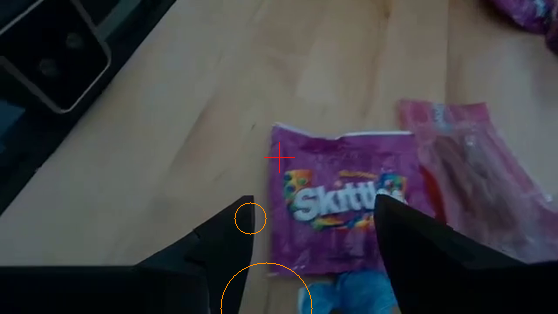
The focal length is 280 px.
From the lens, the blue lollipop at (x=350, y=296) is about 11.3 cm away.
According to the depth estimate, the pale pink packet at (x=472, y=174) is 15.5 cm from the camera.
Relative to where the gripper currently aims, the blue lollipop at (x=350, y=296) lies 1.7 cm to the right and 3.6 cm down.
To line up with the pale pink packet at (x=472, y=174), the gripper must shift right.
